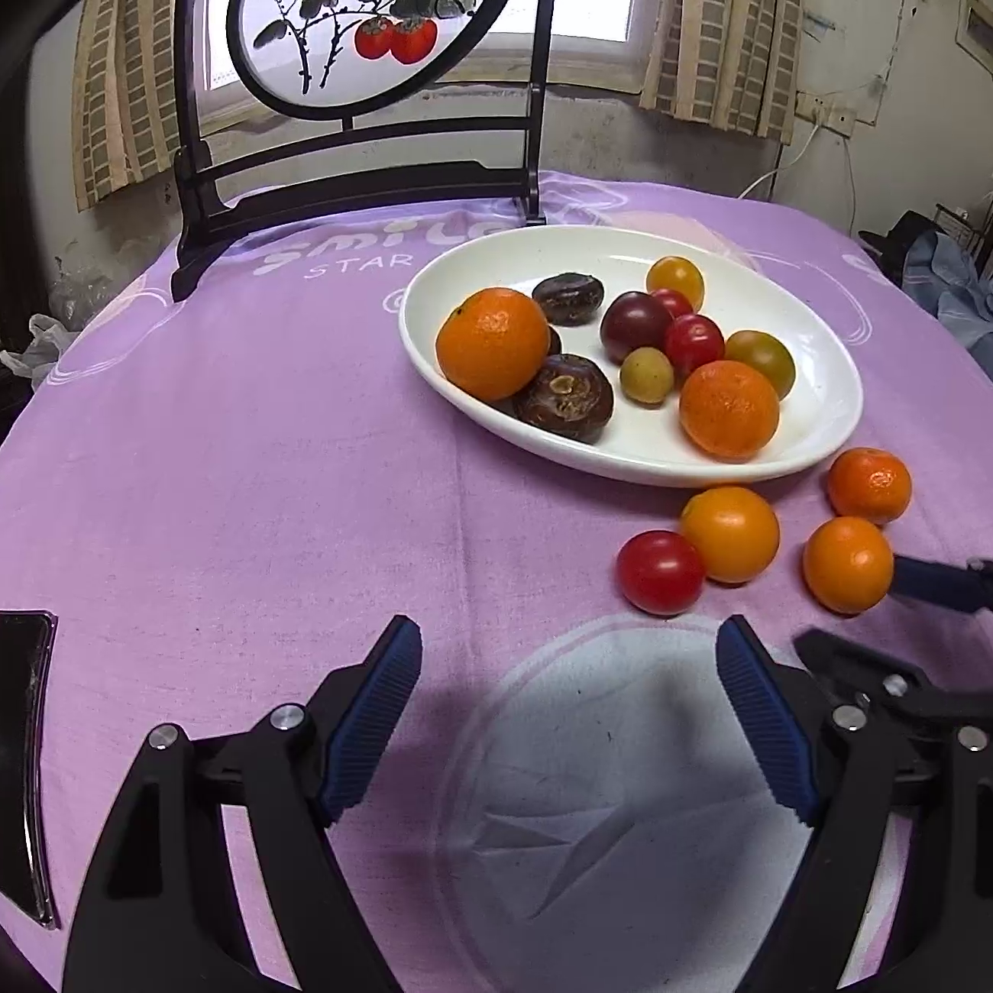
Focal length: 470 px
How wide is the red cherry tomato at <661, 574>, so I know how far to open the claw in centimeters? No need to be exact. Answer in a sentence.
=> The true width of the red cherry tomato at <661, 574> is 3cm.
what is distance of the blue cloth to the camera
(in centimeters) No need to be exact. Answer in a sentence.
=> The camera is separated from the blue cloth by 73cm.
I need the actual distance from the white plate at <559, 250> to the blue cloth at <941, 284>, not the on-screen one. (in centimeters) No need to be exact. Answer in a sentence.
=> The vector from the white plate at <559, 250> to the blue cloth at <941, 284> has a length of 102cm.
The white plate or the red cherry tomato at <661, 574>, which one's closer? Answer in a sentence.
=> Depth-wise, of the red cherry tomato at <661, 574> and the white plate, the nearer is the red cherry tomato.
